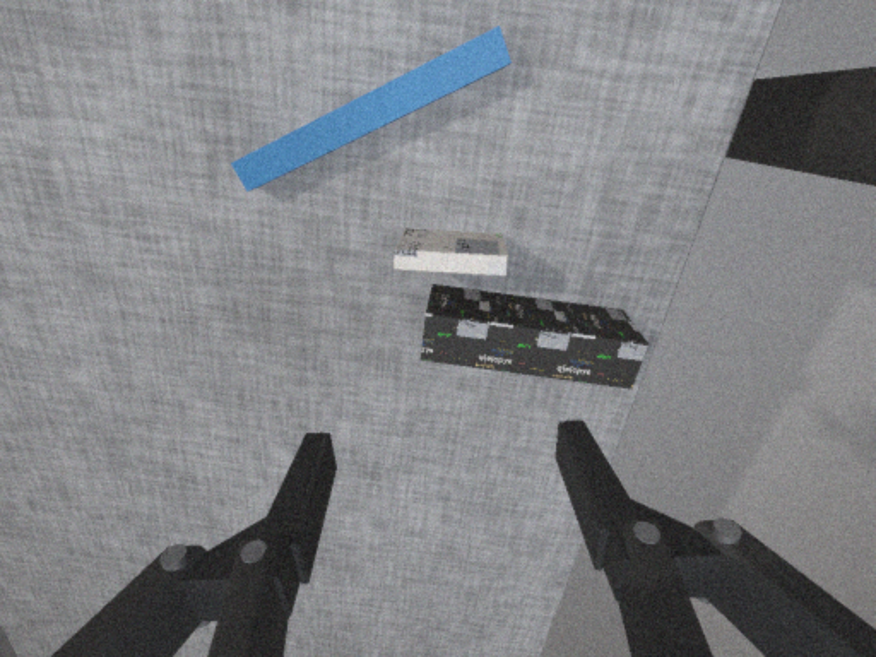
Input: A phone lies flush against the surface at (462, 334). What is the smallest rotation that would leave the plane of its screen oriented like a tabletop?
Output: 0°
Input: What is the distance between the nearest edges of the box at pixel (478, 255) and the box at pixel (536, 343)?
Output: 3 centimetres
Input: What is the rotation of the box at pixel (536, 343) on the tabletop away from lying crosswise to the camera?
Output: 7°
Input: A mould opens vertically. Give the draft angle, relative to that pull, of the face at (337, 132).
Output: 89°
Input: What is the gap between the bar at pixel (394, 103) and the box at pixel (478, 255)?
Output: 7 centimetres
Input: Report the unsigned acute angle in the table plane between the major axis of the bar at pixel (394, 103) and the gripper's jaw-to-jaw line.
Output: 21°
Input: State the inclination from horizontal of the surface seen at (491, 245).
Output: 90°
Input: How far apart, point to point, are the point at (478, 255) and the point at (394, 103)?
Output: 11 centimetres
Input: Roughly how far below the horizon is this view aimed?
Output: 64°
